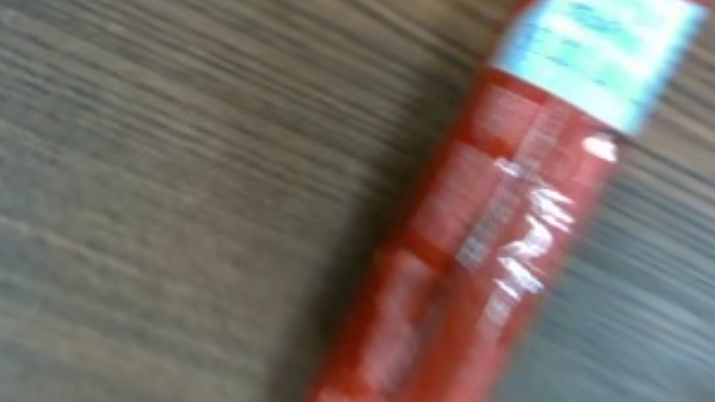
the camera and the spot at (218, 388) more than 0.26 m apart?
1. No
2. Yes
1
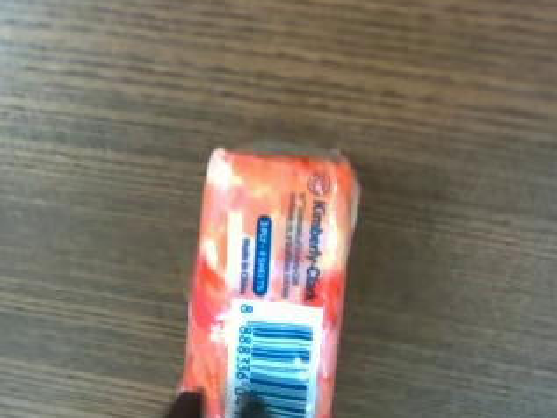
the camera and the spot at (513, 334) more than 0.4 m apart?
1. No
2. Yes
1
